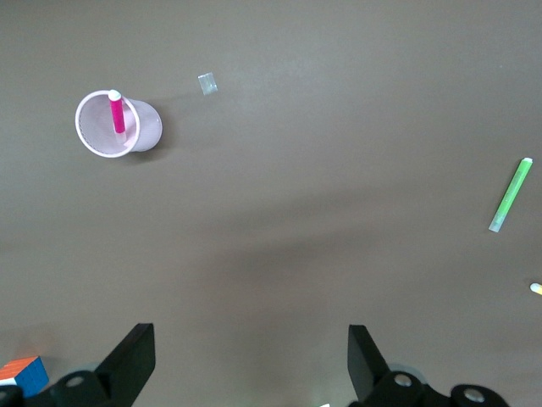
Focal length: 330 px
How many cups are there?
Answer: There is one cup.
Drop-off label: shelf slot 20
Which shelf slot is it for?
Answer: It is for shelf slot 20.
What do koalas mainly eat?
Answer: Eucalyptus leaves
Is the small pale scrap @ (207, 82) less than 90 cm from the camera? Answer yes or no.
Answer: Yes.
Q: distance between the small pale scrap @ (207, 82) and the spot at (146, 316), in cm? A rough figure will do.
Answer: 44 cm.
Which one is more in the foreground, the spot at (146, 316) or the spot at (33, 66)?
Answer: The spot at (33, 66).
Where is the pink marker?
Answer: The pink marker is in the pale cup lying on the surface.
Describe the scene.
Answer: A plain grey-brown surface is seen from above, with a few small items spread across it and a lot of empty space between them. Black gripper fingers reach in from the bottom edge, and a colourful block sits in the lower left corner.
How much distance separates the camera from the spot at (97, 35), in cm? A rough figure will do.
Answer: 52 cm.
